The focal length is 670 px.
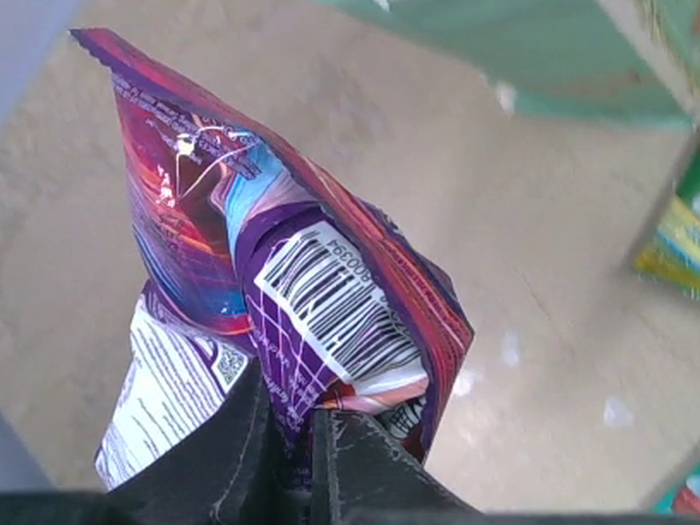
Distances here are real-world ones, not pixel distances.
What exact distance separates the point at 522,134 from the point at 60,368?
40.2cm

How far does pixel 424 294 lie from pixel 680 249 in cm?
29.9

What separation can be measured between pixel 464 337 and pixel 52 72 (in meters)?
0.554

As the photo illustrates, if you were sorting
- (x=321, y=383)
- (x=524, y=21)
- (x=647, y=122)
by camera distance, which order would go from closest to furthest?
(x=321, y=383)
(x=524, y=21)
(x=647, y=122)

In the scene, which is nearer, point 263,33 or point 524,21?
point 524,21

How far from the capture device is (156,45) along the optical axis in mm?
531

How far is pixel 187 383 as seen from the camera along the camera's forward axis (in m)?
0.149

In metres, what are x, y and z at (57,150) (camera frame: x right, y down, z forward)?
(-0.248, -0.095, 0.559)

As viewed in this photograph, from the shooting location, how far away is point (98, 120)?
547 mm

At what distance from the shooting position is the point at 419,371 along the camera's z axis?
0.114m

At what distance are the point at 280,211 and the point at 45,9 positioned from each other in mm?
541

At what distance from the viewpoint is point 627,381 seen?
0.394m

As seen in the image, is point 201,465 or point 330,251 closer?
point 201,465

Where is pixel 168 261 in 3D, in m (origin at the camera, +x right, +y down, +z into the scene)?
(-0.041, 0.000, 0.149)

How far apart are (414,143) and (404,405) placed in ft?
1.153

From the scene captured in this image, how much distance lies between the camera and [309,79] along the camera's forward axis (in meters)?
0.481

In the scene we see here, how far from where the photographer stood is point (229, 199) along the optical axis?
135 mm

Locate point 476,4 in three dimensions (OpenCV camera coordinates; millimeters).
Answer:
(42, -87, 223)

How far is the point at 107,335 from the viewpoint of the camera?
1.727ft

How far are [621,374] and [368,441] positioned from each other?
342 mm

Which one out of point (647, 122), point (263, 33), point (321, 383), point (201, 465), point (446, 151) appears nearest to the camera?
point (201, 465)

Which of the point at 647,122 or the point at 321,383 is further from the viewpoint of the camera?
the point at 647,122

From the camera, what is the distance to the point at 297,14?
19.22 inches
